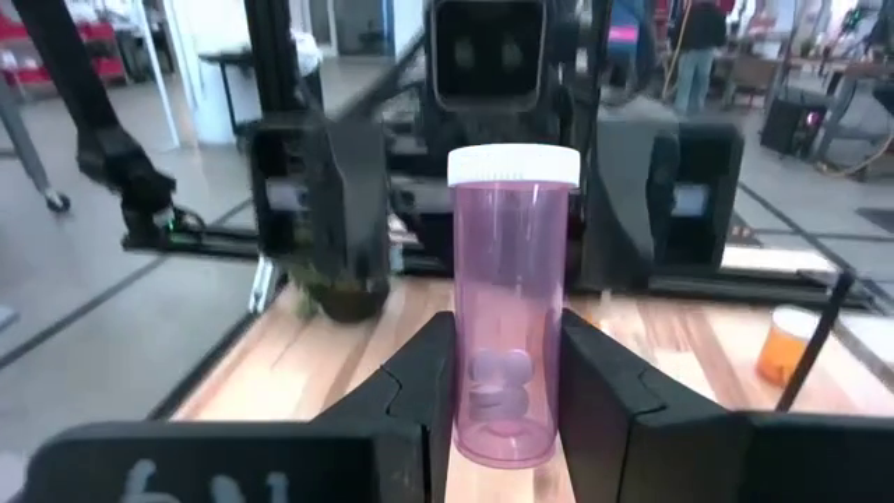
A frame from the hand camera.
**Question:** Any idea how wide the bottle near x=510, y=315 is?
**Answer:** That'd be about 0.021 m.

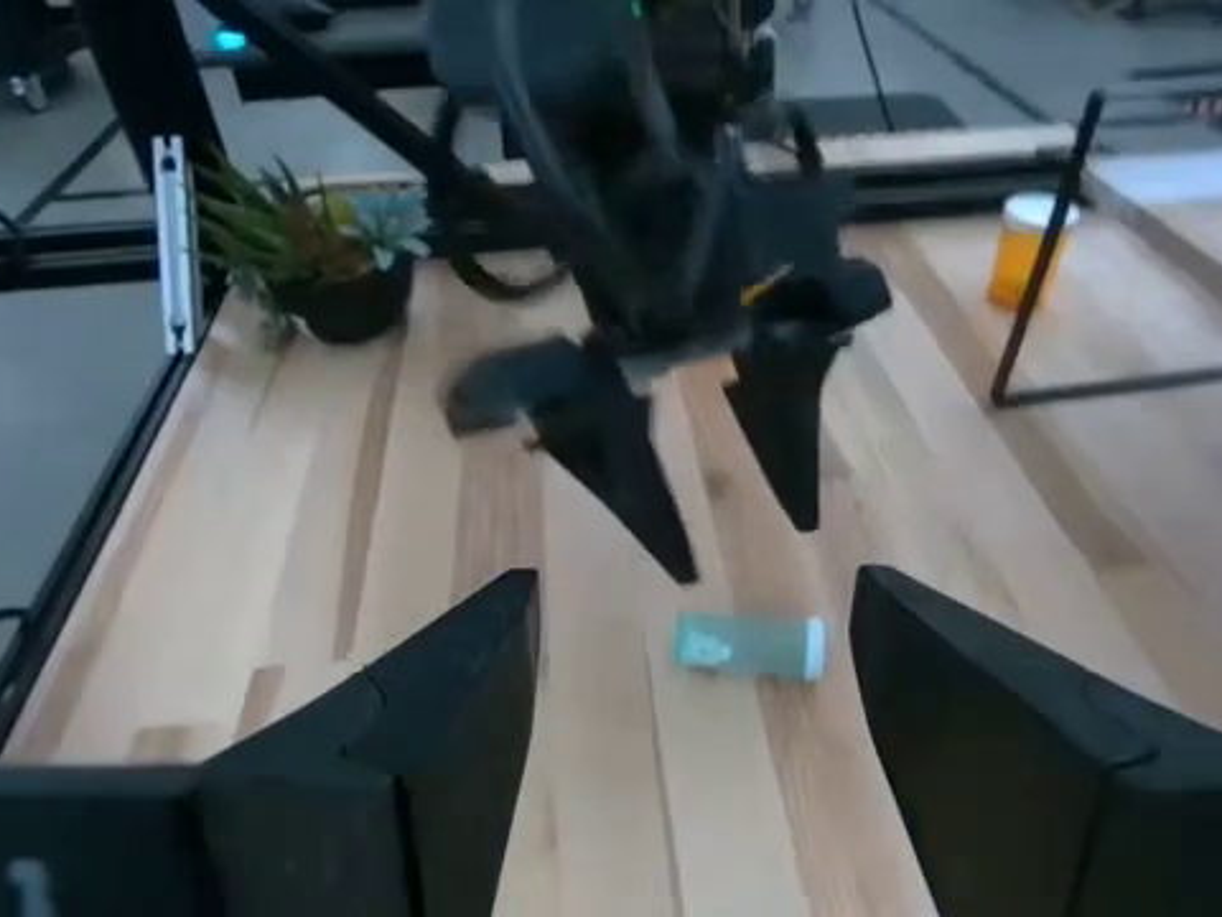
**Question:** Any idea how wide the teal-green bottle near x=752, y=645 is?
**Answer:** That'd be about 0.026 m.

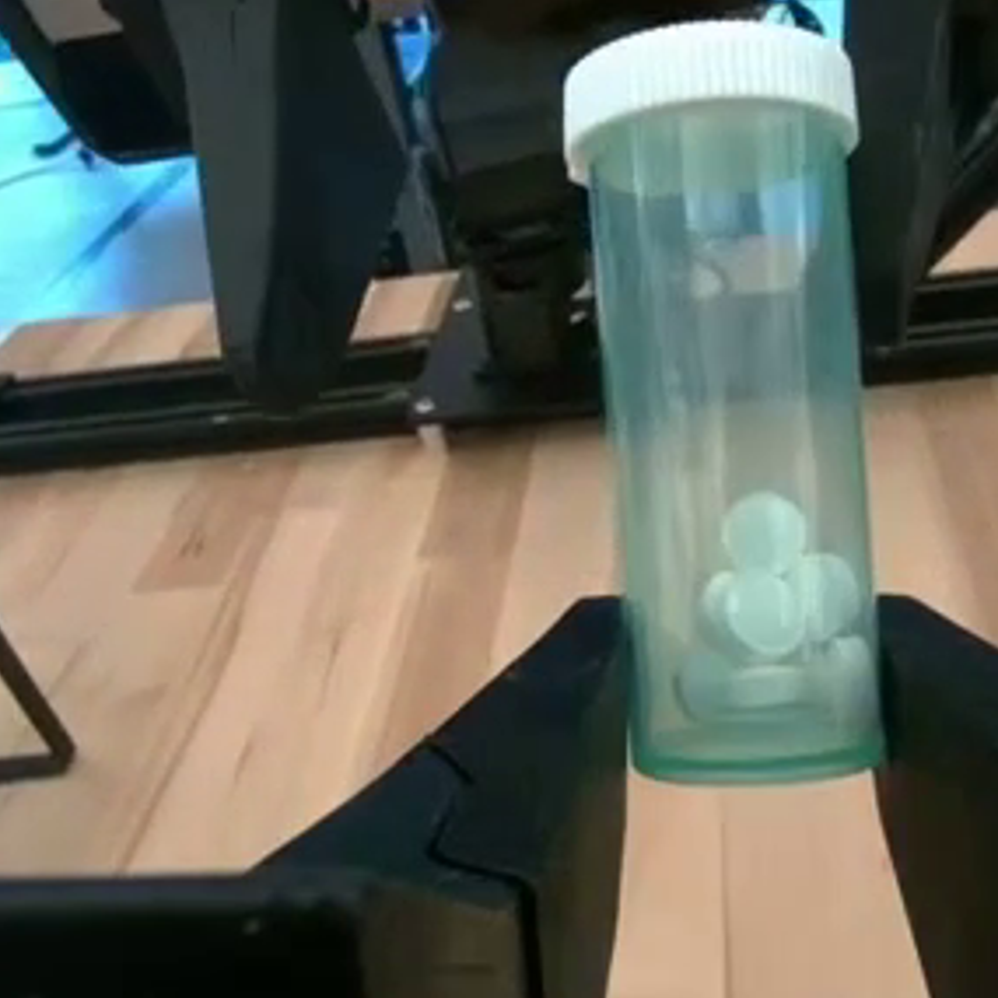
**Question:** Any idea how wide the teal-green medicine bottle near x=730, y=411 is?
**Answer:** That'd be about 0.023 m.

